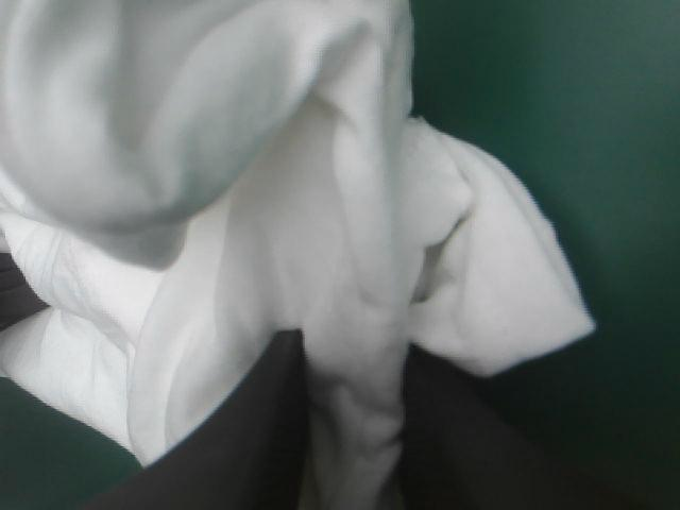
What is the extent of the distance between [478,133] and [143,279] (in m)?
0.097

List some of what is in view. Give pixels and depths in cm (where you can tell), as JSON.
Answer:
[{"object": "T-shirt", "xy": [214, 159]}, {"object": "cover", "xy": [499, 276], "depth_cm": 9.5}]

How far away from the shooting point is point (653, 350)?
8.7cm

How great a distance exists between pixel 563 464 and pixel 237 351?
0.228 ft

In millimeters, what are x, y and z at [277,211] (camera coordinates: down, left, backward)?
(-4, 13, -110)

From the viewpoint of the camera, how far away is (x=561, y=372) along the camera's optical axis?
9.7 cm

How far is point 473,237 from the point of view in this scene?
98mm

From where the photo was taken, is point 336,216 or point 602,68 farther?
point 336,216

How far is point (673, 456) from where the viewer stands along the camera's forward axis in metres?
0.088

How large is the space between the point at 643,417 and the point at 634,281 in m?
0.024

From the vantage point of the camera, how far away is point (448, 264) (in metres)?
0.101

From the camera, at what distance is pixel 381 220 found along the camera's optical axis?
97 millimetres

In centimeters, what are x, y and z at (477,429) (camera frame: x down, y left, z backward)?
(2.9, -2.0, -7.8)

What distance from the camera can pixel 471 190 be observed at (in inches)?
3.83

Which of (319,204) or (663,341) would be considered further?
(319,204)

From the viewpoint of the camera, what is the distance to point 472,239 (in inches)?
3.85
